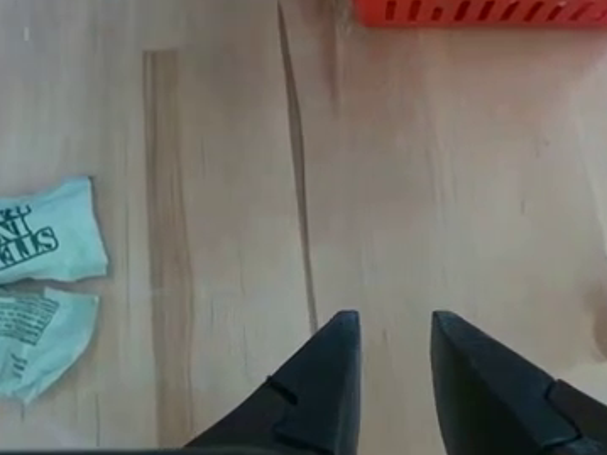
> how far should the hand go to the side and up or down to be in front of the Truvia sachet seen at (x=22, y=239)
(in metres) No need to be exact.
left 0.10 meters and up 0.01 meters
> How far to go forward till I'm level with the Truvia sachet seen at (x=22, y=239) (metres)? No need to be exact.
0.04 meters
